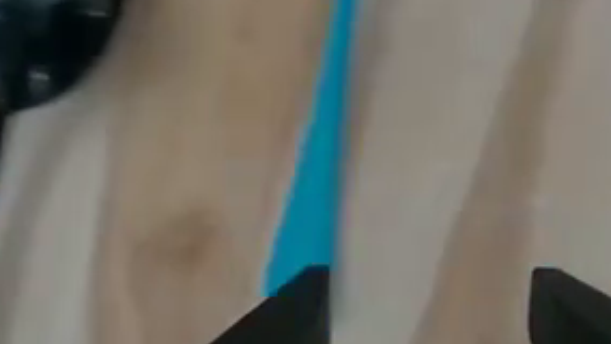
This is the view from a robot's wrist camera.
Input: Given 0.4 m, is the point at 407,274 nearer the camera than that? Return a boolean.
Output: true
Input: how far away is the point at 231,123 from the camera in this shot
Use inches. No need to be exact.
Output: 7 in
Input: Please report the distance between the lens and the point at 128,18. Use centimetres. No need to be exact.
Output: 16 cm
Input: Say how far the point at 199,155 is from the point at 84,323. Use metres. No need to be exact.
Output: 0.06 m
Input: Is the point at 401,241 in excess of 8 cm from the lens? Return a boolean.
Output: true
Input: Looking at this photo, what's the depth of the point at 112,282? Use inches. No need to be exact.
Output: 7 in
